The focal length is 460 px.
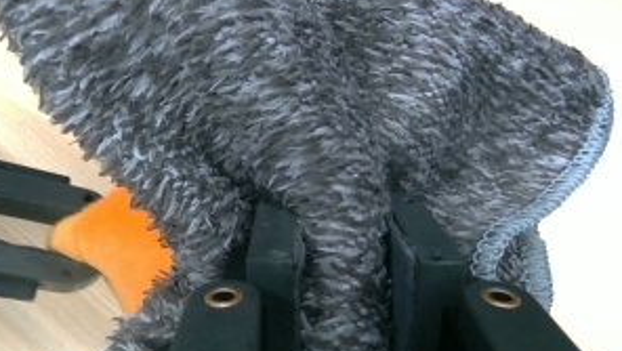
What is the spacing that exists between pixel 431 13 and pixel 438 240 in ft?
0.163

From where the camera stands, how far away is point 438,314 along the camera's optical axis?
75 mm

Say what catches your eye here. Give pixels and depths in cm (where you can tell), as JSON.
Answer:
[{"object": "stitched hem", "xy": [568, 190]}, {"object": "grey cloth", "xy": [326, 133], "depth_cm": 8.5}]

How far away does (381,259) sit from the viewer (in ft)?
0.278

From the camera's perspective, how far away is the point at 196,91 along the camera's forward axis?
0.272 ft

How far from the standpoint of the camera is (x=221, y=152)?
0.085m

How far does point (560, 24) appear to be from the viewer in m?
0.268

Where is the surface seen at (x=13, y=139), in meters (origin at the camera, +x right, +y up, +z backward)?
(-0.161, 0.019, -0.241)

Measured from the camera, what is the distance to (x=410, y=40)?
98 mm

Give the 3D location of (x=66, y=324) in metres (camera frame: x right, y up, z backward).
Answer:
(-0.110, -0.067, -0.199)

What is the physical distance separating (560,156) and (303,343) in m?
0.069

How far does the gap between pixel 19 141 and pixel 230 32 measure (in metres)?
0.213

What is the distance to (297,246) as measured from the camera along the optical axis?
7.8 centimetres

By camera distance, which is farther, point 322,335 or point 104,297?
point 104,297

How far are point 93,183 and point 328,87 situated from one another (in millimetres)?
183

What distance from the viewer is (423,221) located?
0.086 metres

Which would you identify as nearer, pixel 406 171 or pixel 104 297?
pixel 406 171

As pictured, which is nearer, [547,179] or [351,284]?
[351,284]
